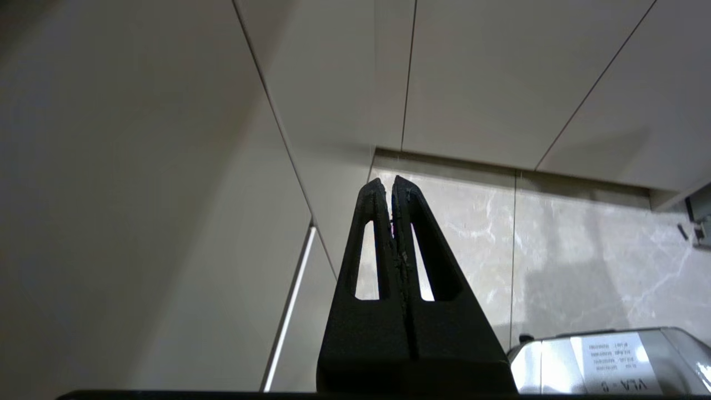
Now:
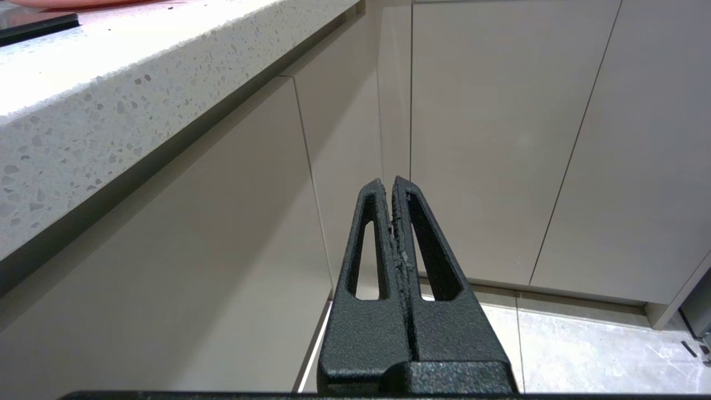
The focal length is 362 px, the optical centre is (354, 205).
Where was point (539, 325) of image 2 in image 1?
[536, 208]
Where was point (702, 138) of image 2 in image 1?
out of view
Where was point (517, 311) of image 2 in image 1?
[516, 193]
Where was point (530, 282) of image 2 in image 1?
[536, 167]
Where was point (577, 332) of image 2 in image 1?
[574, 216]
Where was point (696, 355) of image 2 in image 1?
[688, 238]
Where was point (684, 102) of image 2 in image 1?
out of view
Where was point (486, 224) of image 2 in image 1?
[500, 104]
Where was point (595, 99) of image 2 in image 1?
out of view
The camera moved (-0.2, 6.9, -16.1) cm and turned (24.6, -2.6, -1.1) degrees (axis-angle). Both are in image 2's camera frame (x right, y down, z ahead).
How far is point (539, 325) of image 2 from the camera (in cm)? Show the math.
In image 1: (536, 208)
Lens distortion: small
With the camera's turn undone = (536, 208) rotated by (-24.6, 2.6, 1.1) degrees = (577, 381)
Disparity in y = 381 − 325 = 56 px
Pixels from centre = 381 − 205 = 176 px
Depth = (focal length × move down − pixels from centre × move ahead) ÷ disparity = (362 × 6.9 − 176 × (-16.1)) ÷ 56 = (2497.8 − (-2833.6)) ÷ 56 = 5331.4 ÷ 56 = 95.2 cm
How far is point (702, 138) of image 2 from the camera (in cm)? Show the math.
In image 1: out of view, so can't triangulate
Estimated depth ≈ 63.1 cm
